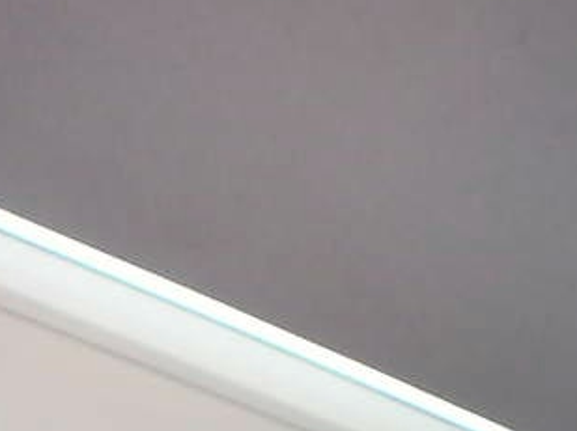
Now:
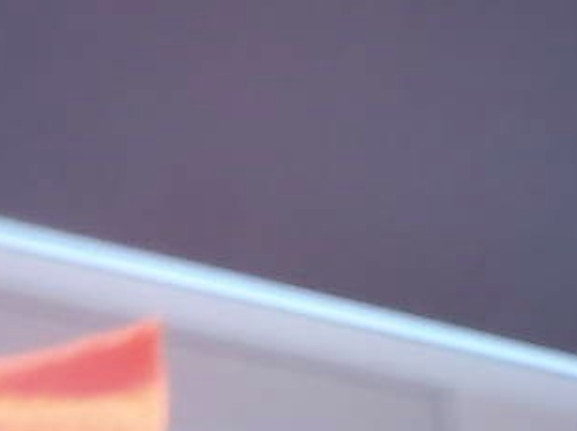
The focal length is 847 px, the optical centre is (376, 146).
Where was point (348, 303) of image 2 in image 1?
[359, 356]
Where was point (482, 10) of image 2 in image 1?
out of view
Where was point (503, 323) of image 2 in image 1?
[530, 411]
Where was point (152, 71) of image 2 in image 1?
[207, 36]
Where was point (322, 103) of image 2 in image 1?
[400, 115]
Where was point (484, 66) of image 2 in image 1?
out of view
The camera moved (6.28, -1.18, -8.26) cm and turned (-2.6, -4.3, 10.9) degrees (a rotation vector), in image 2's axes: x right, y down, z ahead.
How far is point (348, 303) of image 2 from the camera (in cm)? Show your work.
Same point in image 1: (359, 356)
Lens distortion: small
Corrected for the turn = (359, 356) rotated by (2.6, 4.3, -10.9) degrees = (458, 310)
Parallax in x = 458 - 348 = 110 px
Pixels from centre = 458 - 376 = 82 px
Depth = (focal length * move right - pixels from centre * move ahead) / parallax = (847 * 6.28 - 82 * (-8.26)) / 110 = (5319.16 - (-677.32)) / 110 = 5996.48 / 110 = 54.5 cm
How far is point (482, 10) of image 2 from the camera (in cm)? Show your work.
Same point in image 1: out of view, so can't triangulate
Estimated depth ≈ 42.1 cm
